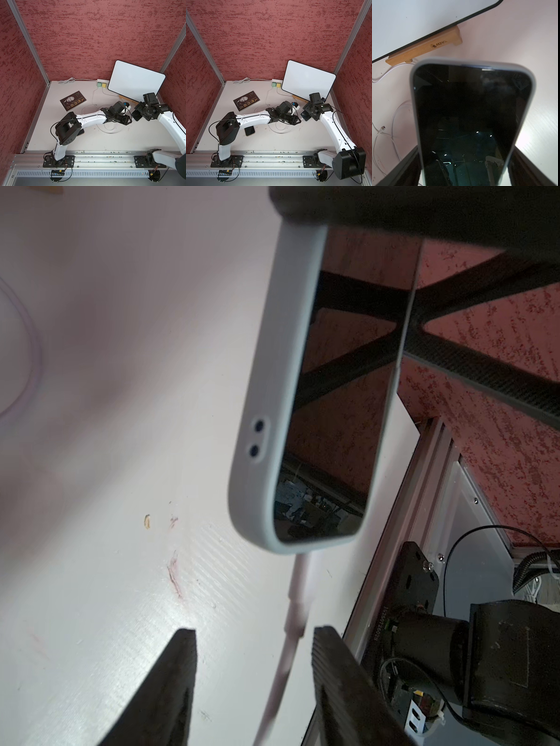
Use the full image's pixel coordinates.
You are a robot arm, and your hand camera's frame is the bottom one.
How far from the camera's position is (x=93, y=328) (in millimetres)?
190

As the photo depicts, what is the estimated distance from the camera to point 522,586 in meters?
0.559

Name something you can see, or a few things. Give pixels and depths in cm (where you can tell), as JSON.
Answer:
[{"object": "matt pale case", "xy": [260, 404], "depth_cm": 6.1}, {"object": "charging cable", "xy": [298, 612]}, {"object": "table", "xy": [101, 574], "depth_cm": 17.1}]

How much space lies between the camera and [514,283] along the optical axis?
0.114m

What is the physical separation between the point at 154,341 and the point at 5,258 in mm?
89

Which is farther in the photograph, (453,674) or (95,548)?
(453,674)

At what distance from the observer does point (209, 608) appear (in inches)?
8.23

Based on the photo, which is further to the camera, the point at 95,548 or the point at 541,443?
the point at 541,443

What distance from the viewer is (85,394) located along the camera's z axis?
0.593 ft

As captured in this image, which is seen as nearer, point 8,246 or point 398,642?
point 8,246

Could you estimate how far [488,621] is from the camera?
241 millimetres

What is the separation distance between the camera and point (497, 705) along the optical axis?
0.698 feet

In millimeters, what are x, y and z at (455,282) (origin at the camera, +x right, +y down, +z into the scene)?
(64, -63, 121)

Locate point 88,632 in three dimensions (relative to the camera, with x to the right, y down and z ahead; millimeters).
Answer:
(-105, 85, 163)

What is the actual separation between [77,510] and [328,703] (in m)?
0.157

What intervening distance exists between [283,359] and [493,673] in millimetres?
261

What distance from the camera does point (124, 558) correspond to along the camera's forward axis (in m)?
0.180

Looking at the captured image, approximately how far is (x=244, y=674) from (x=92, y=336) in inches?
9.21
